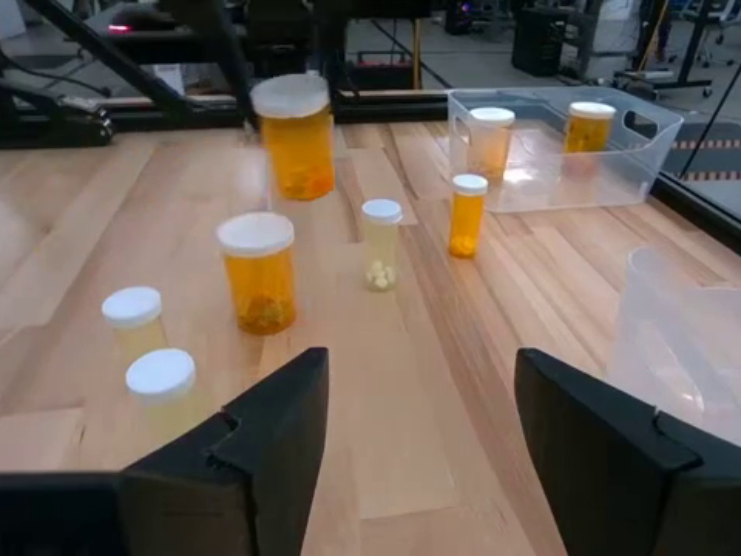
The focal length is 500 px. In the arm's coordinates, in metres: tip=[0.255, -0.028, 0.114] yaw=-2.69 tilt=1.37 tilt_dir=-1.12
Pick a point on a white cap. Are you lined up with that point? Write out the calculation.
White cap: at (131, 306)
Going straight down, the gripper lands: below the image
Error right in the image ≈ -0.134 m
Error up in the image ≈ 0.118 m
Image right, in the arm's axes = (cos(yaw), sin(yaw)) = (cos(-2.69), sin(-2.69)) = (-0.900, -0.436)
Image up, in the arm's axes = (-sin(yaw), cos(yaw)) = (0.436, -0.900)
Move = error right × image right + error up × image up = -0.134 × (-0.900, -0.436) + 0.118 × (0.436, -0.900) = (0.172, -0.048) m
New position = tip + move = (0.255, -0.028) + (0.172, -0.048) = (0.427, -0.076) m
Distance to move = √(0.172² + (-0.048)²) = 0.179 m
Lined up (within 0.02 m)? 0.179 ≥ 0.02, so no
